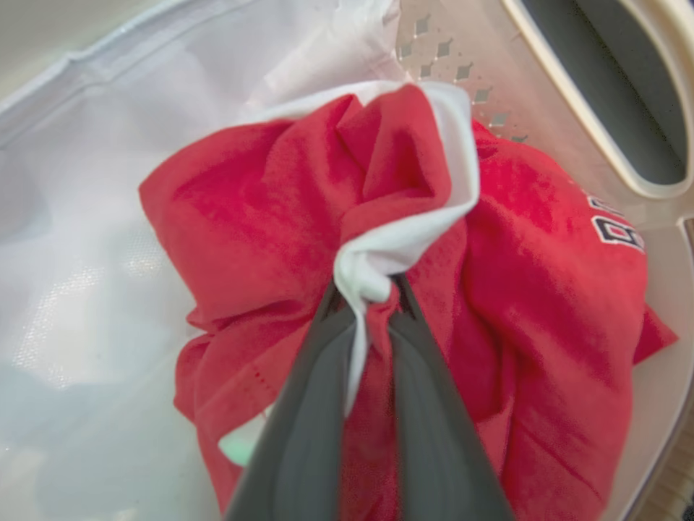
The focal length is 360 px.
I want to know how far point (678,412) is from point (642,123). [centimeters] 25.8 cm.
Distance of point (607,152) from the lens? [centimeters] 12.1 cm.
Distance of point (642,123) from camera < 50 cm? Yes.
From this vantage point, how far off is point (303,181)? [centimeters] 10.4 cm.
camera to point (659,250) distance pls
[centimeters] 12.4 cm.
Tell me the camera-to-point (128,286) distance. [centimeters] 15.9 cm.
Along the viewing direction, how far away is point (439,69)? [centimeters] 14.9 cm.
